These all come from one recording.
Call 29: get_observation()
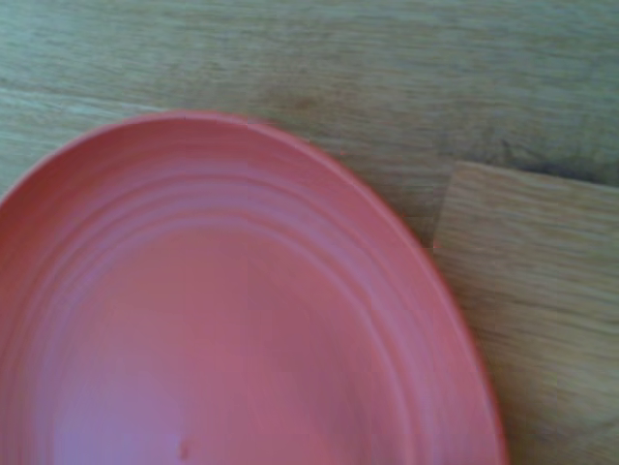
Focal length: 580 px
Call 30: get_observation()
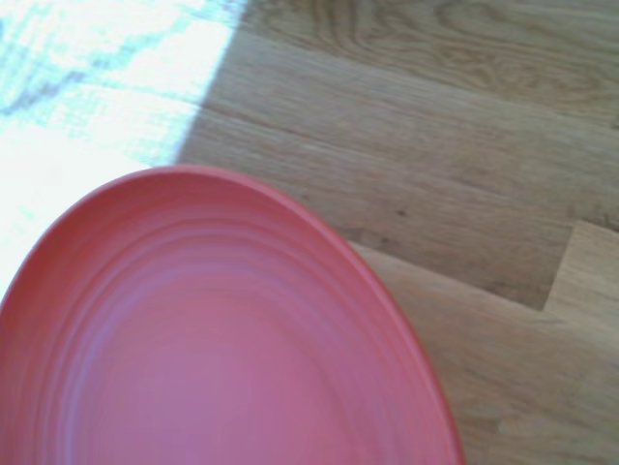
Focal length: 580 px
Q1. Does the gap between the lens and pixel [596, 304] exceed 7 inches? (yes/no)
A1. yes

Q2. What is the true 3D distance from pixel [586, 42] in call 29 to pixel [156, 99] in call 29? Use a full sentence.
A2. The 3D distance between pixel [586, 42] in call 29 and pixel [156, 99] in call 29 comes to 5.6 inches.

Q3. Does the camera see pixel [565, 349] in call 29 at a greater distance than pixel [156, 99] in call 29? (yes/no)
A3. no

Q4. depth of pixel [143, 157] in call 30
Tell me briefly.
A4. The depth of pixel [143, 157] in call 30 is 14.2 inches.

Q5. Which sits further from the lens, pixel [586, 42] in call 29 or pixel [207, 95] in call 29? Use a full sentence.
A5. Out of pixel [207, 95] in call 29 and pixel [586, 42] in call 29, the one further from the camera is pixel [207, 95] in call 29.

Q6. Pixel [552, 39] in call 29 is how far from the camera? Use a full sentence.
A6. Pixel [552, 39] in call 29 appears at a camera distance of 6.4 inches.

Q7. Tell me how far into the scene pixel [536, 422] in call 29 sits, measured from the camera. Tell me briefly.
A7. Pixel [536, 422] in call 29 is at a depth of 5.9 inches.

